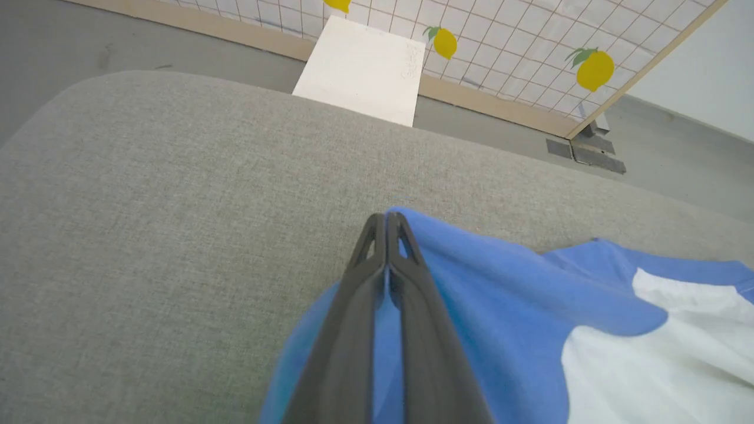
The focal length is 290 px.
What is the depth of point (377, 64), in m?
0.586
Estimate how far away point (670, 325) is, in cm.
18.5
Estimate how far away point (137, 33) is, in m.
0.708
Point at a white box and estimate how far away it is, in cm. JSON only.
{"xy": [361, 70], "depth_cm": 57.1}
